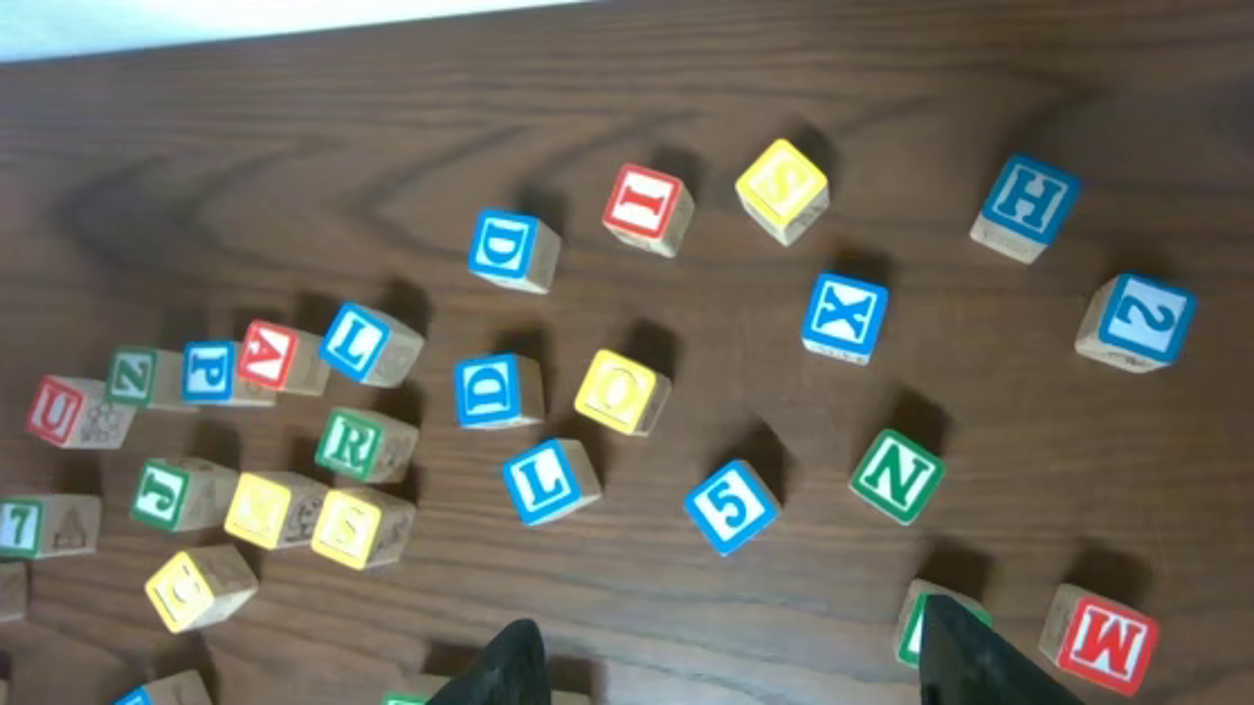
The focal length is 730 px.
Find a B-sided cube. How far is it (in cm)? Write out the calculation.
Pixel: (1140, 310)
Edge pixels: (1121, 366), (1149, 281)
Size in the image = √((1149 - 1121)² + (366 - 281)²) = 89 px
Real size ≈ 3.5 cm
Depth = focal length · real size / size in the image = 730 · 3.5 / 89 = 28.7 cm
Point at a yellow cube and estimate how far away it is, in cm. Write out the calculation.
Pixel: (621, 396)
Edge pixels: (606, 426), (638, 363)
Size in the image = √((638 - 606)² + (426 - 363)²) = 71 px
Real size ≈ 3.1 cm
Depth = focal length · real size / size in the image = 730 · 3.1 / 71 = 31.9 cm
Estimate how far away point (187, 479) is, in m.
0.360
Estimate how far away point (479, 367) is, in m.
0.334
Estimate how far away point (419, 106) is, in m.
0.385
